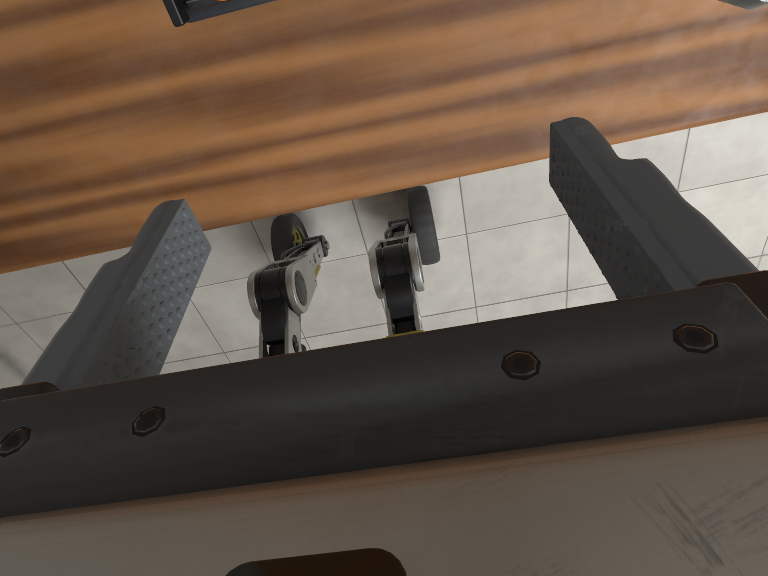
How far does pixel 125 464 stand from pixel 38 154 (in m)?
0.53

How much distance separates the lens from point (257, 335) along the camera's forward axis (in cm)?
166.7

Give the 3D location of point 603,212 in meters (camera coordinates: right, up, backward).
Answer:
(0.048, 0.017, -0.106)

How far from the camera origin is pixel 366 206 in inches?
53.43

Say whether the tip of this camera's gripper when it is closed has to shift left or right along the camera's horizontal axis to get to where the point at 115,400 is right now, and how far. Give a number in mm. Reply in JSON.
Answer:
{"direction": "left", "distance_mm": 34}

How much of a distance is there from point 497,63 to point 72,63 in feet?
1.22

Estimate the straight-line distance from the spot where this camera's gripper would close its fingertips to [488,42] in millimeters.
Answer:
338

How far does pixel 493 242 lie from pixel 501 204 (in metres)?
0.13

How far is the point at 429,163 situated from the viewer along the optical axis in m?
0.49

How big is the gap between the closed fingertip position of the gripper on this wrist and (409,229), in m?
1.10

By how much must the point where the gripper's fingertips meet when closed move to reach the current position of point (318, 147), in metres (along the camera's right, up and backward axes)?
(-0.059, 0.108, -0.323)

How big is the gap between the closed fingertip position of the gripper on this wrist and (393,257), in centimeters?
73.2

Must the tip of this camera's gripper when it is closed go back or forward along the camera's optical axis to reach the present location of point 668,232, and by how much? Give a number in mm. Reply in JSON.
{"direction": "back", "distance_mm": 59}

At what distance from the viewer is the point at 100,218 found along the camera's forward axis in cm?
51.5

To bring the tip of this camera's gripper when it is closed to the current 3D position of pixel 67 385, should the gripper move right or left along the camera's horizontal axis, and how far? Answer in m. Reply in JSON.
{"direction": "left", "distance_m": 0.057}

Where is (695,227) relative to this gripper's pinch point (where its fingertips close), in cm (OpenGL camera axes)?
(6.4, -1.9, 5.9)

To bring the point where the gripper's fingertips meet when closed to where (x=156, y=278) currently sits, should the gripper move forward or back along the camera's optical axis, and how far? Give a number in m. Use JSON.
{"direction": "back", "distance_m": 0.024}

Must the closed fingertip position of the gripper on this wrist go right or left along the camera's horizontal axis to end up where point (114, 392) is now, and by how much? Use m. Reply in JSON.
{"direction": "left", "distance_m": 0.035}

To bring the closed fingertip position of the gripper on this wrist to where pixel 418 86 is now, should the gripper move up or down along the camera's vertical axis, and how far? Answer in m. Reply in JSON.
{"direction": "up", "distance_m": 0.153}

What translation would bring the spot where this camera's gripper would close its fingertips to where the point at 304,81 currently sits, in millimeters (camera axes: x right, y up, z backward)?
(-66, 155, -283)
